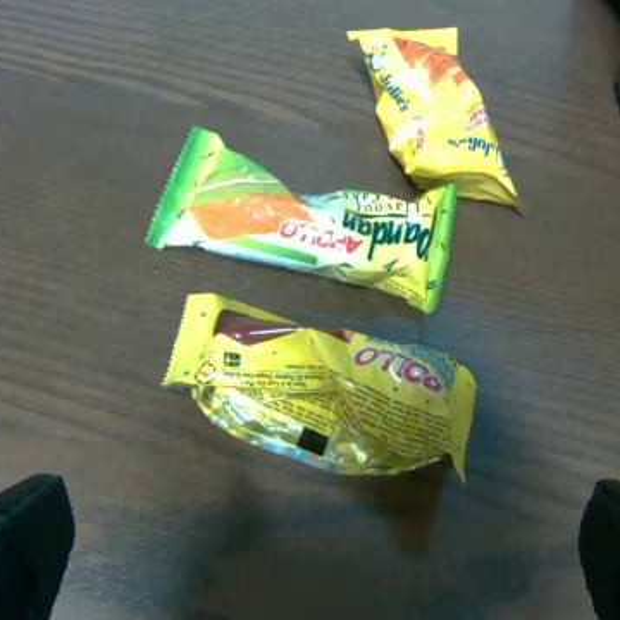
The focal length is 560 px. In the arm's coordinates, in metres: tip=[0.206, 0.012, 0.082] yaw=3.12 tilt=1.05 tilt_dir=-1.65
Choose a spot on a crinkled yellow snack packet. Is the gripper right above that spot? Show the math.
Crinkled yellow snack packet: at (350, 402)
Going straight down, the gripper lands at: (288, 586)
Offset right in the picture ≈ 0.017 m
Offset up in the picture ≈ 0.052 m
Picture right, in the arm's axes = (cos(yaw), sin(yaw)) = (cos(3.12), sin(3.12)) = (-1.000, 0.022)
Picture up, in the arm's axes = (-sin(yaw), cos(yaw)) = (-0.022, -1.000)
Move = offset right · picture right + offset up · picture up = 0.017 · (-1.000, 0.022) + 0.052 · (-0.022, -1.000) = (-0.018, -0.052) m
Target = tip + move = (0.206, 0.012) + (-0.018, -0.052) = (0.188, -0.040) m
Distance to move = √((-0.018)² + (-0.052)²) = 0.055 m
Lined up (within 0.02 m)? 0.055 ≥ 0.02, so no
